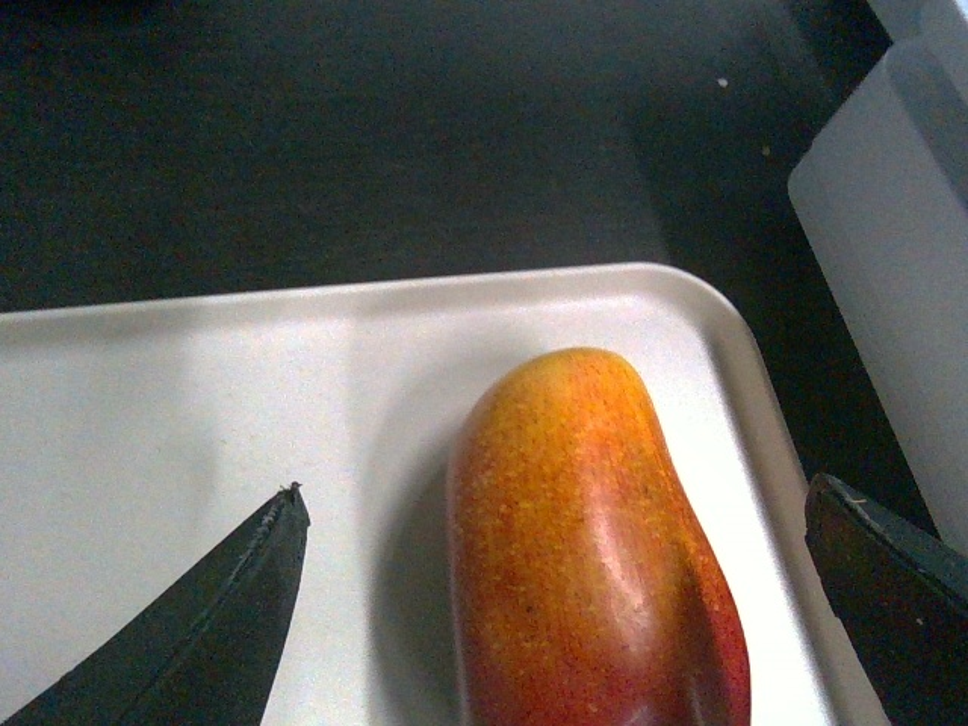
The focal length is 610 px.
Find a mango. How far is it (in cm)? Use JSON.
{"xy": [590, 546], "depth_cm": 11.4}
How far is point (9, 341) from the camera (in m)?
0.173
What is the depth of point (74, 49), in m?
0.230
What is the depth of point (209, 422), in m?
0.174
